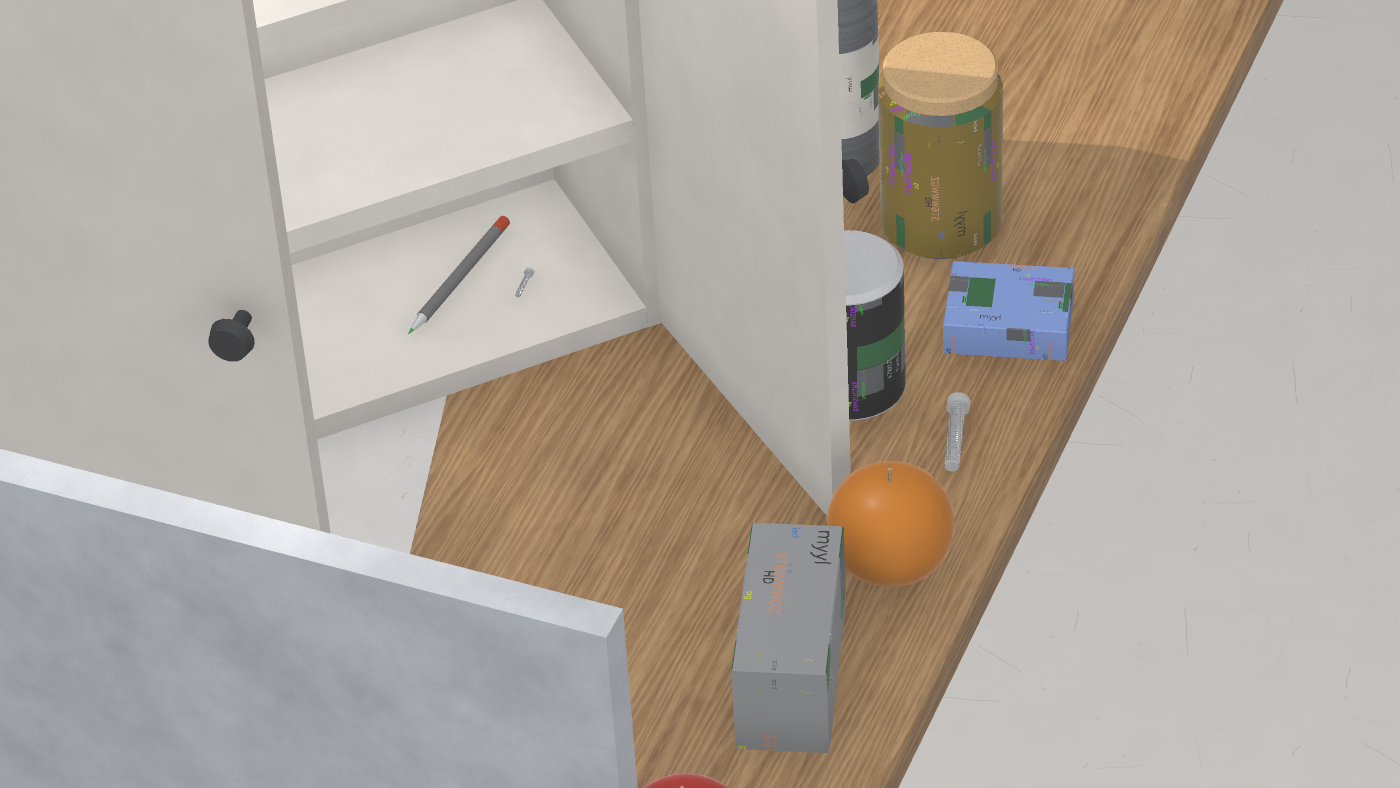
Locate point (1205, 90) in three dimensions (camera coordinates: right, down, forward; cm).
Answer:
(36.6, -22.0, 297.8)

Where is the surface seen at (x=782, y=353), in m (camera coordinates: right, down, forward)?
(0.053, -0.026, 2.626)

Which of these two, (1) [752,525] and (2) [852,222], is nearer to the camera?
(1) [752,525]

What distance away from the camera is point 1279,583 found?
3519 millimetres

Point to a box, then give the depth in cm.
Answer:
[789,638], 248.7 cm

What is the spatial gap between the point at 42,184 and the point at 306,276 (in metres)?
0.43

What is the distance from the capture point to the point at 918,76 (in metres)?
2.77

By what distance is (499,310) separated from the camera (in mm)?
2803

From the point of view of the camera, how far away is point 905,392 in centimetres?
275.1

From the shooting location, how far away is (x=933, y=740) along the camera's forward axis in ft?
11.16

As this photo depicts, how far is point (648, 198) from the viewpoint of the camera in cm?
273.8

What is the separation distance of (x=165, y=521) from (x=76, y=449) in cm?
61.8

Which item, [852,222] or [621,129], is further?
[852,222]

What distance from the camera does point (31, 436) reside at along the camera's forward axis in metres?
2.58

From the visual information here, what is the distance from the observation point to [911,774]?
3375 millimetres

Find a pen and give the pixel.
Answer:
(460, 272)

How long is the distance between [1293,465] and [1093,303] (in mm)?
866

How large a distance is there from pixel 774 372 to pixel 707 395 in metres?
0.12
